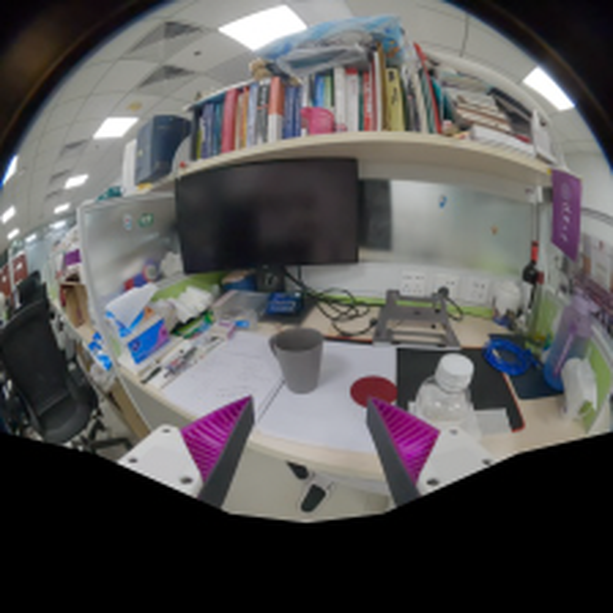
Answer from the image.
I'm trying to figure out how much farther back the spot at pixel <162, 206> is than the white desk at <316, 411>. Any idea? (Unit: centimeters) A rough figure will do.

20

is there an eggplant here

No.

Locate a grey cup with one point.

<296, 359>

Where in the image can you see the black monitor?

<269, 212>

